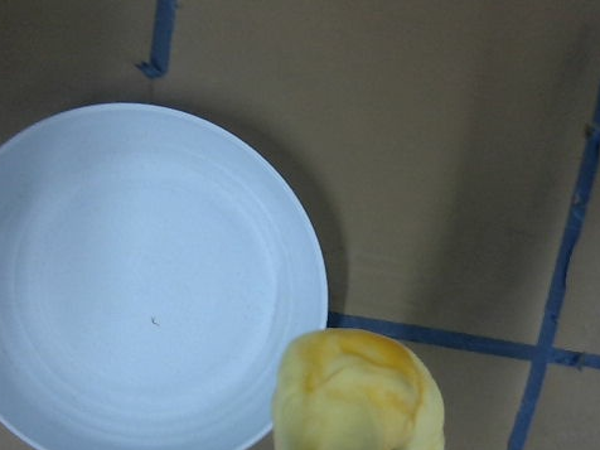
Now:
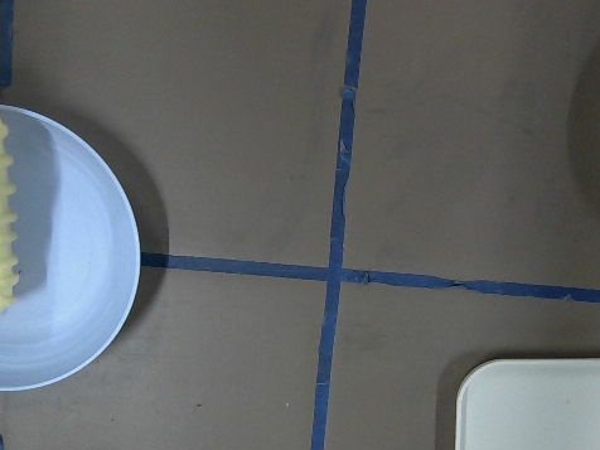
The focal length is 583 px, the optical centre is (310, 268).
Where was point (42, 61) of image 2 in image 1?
[212, 50]
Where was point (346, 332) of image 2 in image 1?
[543, 422]
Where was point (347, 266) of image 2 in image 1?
[558, 345]
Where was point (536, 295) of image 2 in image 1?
out of view
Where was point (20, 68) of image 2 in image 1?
[182, 56]
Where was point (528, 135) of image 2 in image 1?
out of view
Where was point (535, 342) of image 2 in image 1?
out of view
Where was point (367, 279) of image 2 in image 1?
[579, 362]
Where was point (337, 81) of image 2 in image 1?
[584, 117]
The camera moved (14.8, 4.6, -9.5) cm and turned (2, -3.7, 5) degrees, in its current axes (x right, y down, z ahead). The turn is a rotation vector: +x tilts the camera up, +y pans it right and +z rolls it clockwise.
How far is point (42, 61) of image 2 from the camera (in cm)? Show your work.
In image 1: (212, 50)
Lens distortion: small
Without the rotation = (212, 50) rotated by (-2, 3.7, -5) degrees = (234, 82)
Shift in x = 234 - 42 = 192 px
Pixels from centre = 234 - 310 = -76 px
Depth = (focal length * move right - pixels from centre * move ahead) / shift = (583 * 14.8 - (-76) * (-9.5)) / 192 = (8628.4 - 722) / 192 = 7906.4 / 192 = 41.2 cm
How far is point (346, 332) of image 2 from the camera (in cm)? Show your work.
In image 1: (543, 422)
Lens distortion: small
Without the rotation = (543, 422) rotated by (-2, 3.7, -5) degrees = (604, 425)
Shift in x = 604 - 346 = 258 px
Pixels from centre = 604 - 310 = 294 px
Depth = (focal length * move right - pixels from centre * move ahead) / shift = (583 * 14.8 - 294 * (-9.5)) / 258 = (8628.4 - (-2793)) / 258 = 11421.4 / 258 = 44.3 cm
